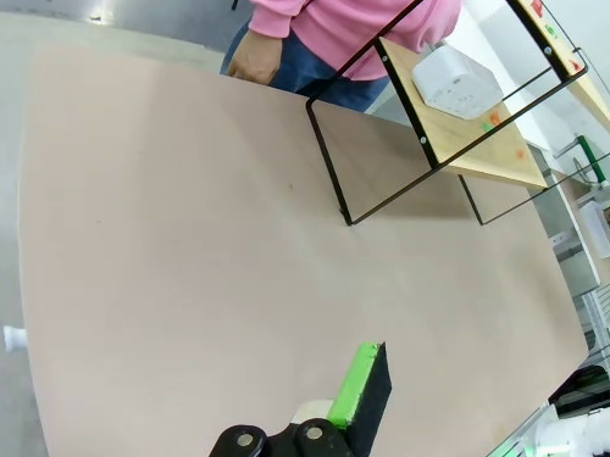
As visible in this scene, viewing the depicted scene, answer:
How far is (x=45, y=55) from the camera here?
0.449m

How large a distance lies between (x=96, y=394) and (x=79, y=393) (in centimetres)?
1.6

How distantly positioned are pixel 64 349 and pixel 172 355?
4.55 inches

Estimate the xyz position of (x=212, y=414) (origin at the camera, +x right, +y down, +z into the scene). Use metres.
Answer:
(-0.095, 0.187, 0.411)

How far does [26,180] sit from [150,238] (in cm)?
15.2

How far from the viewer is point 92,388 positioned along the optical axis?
0.327 meters

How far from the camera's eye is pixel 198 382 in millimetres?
419

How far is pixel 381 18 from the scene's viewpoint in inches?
26.93

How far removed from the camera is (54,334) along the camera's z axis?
12.79 inches

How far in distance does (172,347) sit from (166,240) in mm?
128

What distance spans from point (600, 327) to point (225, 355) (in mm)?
1354

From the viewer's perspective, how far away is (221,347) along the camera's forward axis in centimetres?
46.8

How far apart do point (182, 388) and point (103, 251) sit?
15.5 centimetres

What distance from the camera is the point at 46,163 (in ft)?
1.301

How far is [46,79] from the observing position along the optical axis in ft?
1.433

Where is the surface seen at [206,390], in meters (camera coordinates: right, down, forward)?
(-0.102, 0.165, 0.422)

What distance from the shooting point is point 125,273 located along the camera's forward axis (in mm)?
417

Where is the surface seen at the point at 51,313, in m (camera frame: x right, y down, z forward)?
(-0.219, 0.071, 0.332)
